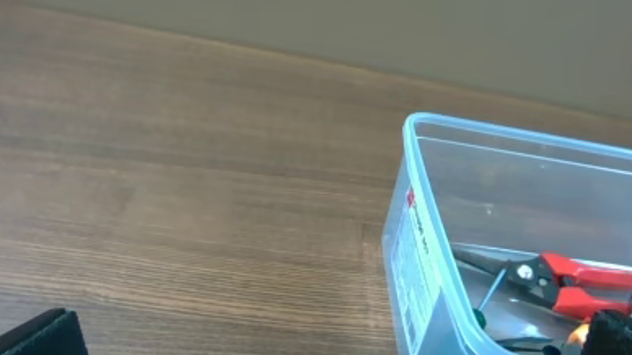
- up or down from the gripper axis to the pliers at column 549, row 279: Down.
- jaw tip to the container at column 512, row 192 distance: 30.0 centimeters.
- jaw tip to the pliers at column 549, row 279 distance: 30.9 centimeters.
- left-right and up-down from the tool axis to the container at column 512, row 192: Right: 12.1 centimeters, down: 11.8 centimeters.
